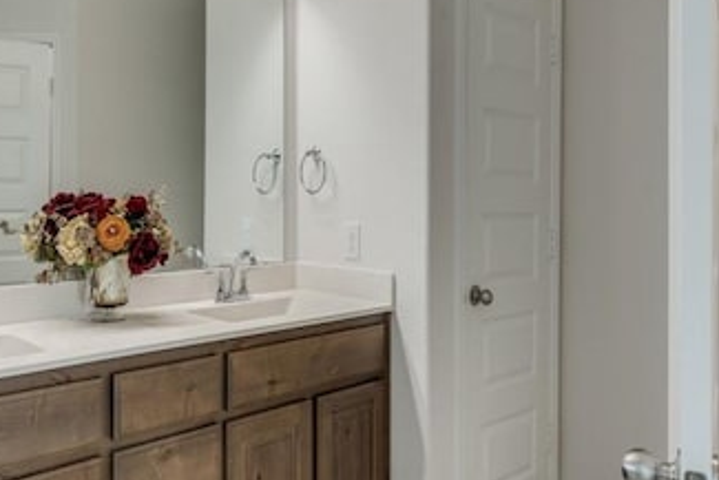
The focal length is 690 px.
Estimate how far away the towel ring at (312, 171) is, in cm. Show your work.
Edge pixels: (313, 146), (313, 196)
Physical size ≈ 19.0 cm
Apparent size = 196 - 146 = 50 px
Depth = focal length · physical size / apparent size = 690 · 19.0 / 50 = 262.2 cm
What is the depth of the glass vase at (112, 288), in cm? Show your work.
Edge pixels: (111, 257), (111, 320)
Physical size ≈ 18.6 cm
Apparent size = 320 - 257 = 63 px
Depth = focal length · physical size / apparent size = 690 · 18.6 / 63 = 203.7 cm
